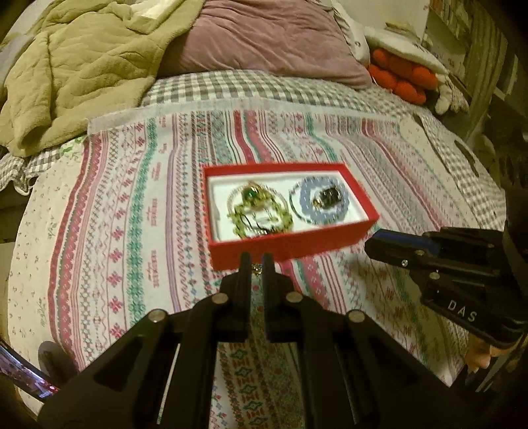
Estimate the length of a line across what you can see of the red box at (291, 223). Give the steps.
True span ≈ 10.8 cm
Endpoints: (286, 163), (295, 258)
Span in the image = √((295 - 286)² + (258 - 163)²) = 95 px
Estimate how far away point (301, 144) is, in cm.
34.6
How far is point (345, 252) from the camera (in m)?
0.22
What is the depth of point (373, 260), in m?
0.22
